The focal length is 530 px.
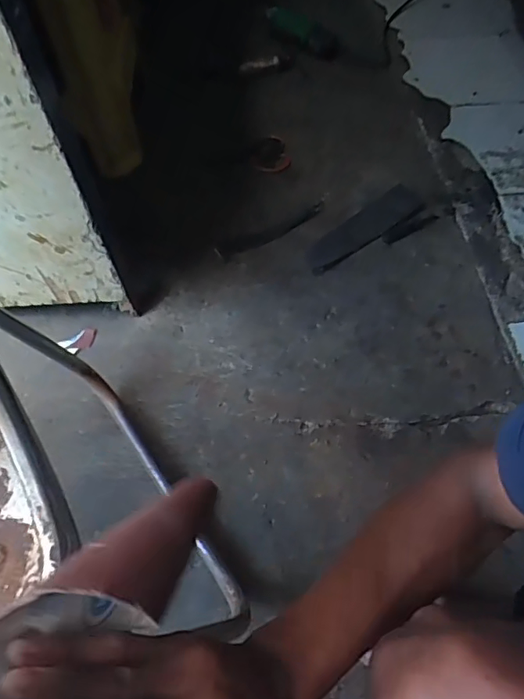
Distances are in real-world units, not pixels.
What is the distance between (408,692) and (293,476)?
46.5 centimetres

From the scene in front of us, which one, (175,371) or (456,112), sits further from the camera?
(456,112)

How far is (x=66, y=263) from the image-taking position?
748 mm

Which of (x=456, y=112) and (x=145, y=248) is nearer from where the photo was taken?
(x=145, y=248)

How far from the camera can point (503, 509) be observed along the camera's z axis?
396 millimetres

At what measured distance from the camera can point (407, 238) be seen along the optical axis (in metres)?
0.997

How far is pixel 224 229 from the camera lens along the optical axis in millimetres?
971

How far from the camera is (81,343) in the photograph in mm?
848

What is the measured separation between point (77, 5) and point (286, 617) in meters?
0.909

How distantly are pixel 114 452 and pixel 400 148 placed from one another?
0.882 m

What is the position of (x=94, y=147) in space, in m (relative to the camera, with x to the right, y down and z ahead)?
(-0.291, -0.351, 0.917)

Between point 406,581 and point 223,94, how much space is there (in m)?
1.086

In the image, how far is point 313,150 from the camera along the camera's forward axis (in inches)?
45.79

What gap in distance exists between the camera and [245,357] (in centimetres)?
84.2

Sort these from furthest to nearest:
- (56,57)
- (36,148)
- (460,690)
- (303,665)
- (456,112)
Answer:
(456,112), (56,57), (36,148), (303,665), (460,690)

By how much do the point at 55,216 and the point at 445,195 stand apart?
75.1 cm

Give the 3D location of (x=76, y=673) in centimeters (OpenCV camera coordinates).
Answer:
(-8.7, 15.1, 24.7)

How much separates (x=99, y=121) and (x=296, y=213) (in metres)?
0.383

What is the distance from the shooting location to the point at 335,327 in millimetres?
860

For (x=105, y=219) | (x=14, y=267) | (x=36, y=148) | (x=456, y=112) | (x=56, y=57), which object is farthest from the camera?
(x=456, y=112)

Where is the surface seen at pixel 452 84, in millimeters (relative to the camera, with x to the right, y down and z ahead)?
(445, -621, 1235)

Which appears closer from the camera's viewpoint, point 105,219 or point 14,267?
point 14,267

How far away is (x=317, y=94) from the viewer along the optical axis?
1.221 metres
